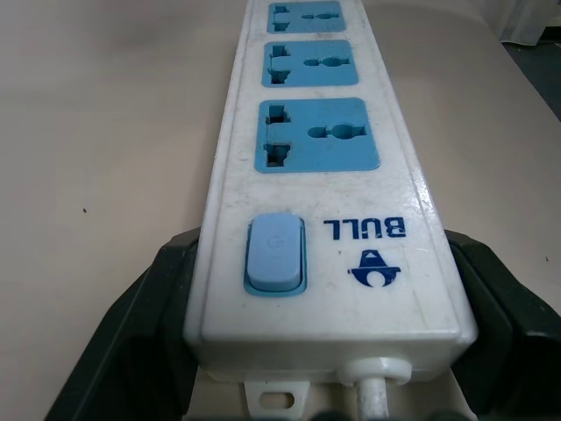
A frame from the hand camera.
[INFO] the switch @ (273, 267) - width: 11 millimeters.
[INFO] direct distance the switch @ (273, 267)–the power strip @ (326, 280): 11 millimeters.
